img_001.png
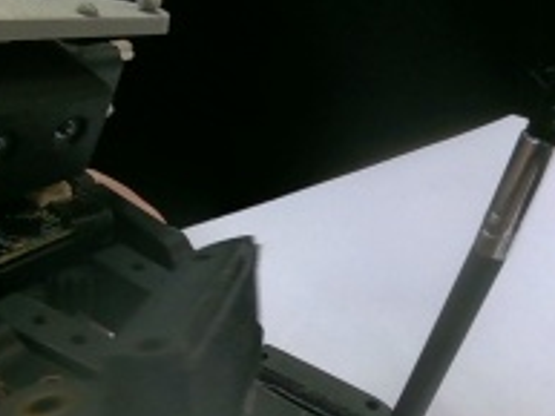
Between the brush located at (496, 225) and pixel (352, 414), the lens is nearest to the brush located at (496, 225).
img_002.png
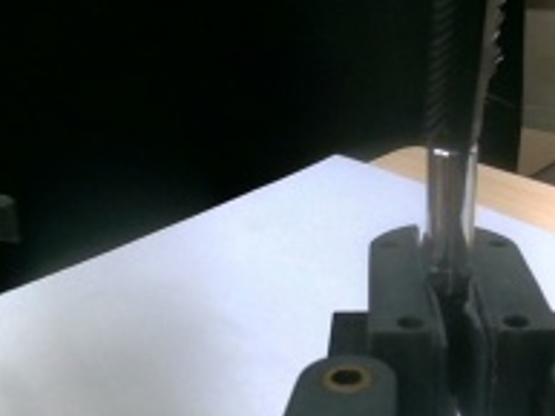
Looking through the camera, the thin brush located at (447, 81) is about eight centimetres away.
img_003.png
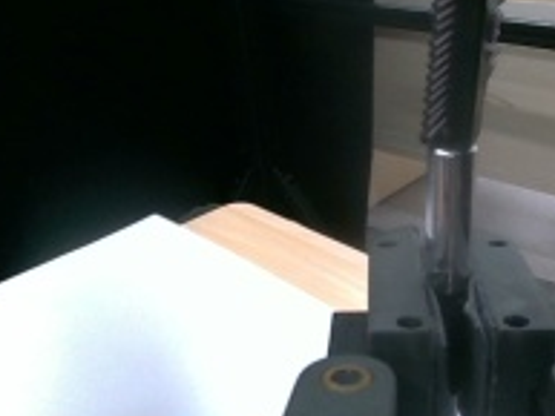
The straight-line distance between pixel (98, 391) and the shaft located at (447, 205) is forty-one centimetres.
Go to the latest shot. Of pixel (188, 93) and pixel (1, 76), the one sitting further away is pixel (188, 93).
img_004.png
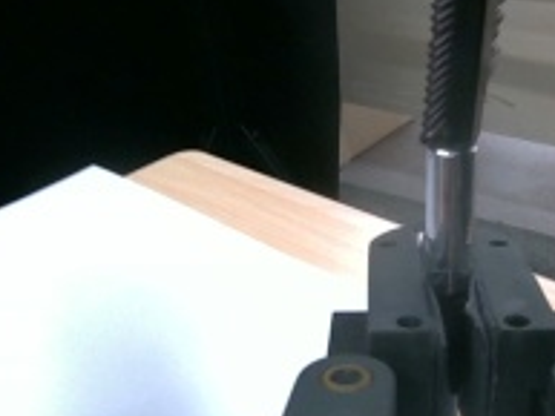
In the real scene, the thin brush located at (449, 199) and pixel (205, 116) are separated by one hundred forty-six centimetres, point to point.
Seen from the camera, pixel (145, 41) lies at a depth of one hundred thirty-seven centimetres.
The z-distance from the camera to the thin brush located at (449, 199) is eight centimetres.
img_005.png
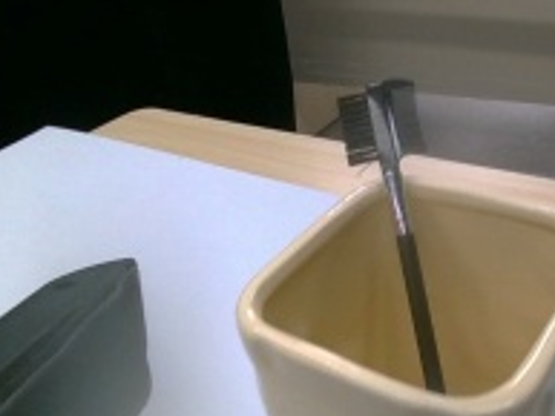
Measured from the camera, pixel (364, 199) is nineteen centimetres away.
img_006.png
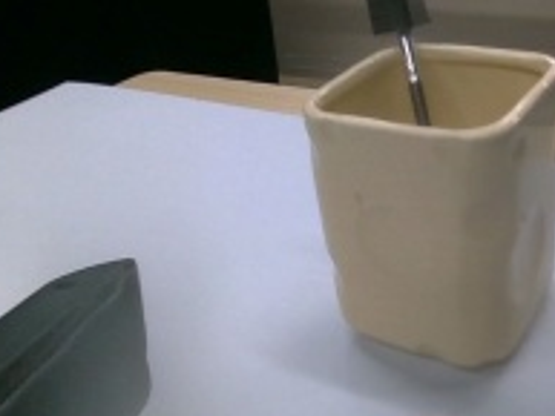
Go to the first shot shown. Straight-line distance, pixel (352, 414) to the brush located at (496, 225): six centimetres.
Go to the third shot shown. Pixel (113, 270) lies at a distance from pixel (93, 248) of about six centimetres.
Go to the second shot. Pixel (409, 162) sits sixty-six centimetres from the camera.
